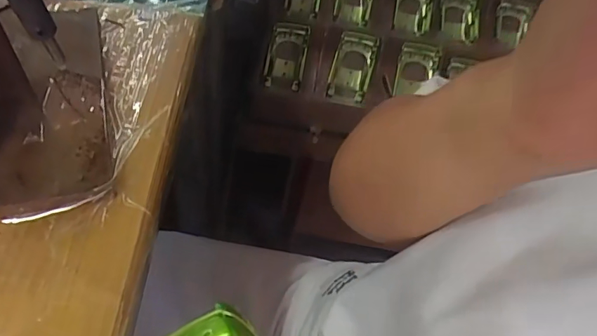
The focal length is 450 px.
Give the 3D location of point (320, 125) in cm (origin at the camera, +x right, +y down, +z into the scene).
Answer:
(2.6, -5.5, 60.5)

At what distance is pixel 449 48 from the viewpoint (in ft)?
2.189

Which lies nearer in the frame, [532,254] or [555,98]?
[555,98]

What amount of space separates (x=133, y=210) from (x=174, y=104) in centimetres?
7.9

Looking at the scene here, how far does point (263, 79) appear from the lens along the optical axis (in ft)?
2.000

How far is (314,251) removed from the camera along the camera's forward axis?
972mm

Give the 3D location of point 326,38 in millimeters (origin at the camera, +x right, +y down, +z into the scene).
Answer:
(35, -180, 648)

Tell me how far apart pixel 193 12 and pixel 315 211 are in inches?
26.12

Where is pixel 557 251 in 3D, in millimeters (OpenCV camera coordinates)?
(105, 35, 202)

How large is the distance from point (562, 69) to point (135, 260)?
0.189 metres

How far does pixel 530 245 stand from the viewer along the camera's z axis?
0.209 m

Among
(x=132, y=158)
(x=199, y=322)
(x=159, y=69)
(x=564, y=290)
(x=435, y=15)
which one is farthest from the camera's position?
(x=435, y=15)

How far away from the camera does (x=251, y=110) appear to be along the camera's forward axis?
1.951 feet

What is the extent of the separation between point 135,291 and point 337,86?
48.2 cm

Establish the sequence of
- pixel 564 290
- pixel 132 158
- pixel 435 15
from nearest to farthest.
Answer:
pixel 564 290, pixel 132 158, pixel 435 15

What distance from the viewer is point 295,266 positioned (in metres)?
0.511

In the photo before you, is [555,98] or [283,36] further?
[283,36]

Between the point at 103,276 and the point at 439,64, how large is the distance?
1.854ft

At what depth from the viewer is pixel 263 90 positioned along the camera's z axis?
1.914ft

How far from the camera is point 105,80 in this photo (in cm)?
27.2

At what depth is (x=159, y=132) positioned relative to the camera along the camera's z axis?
26.0 centimetres

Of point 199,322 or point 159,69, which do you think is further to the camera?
point 159,69

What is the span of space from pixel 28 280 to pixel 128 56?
159 mm
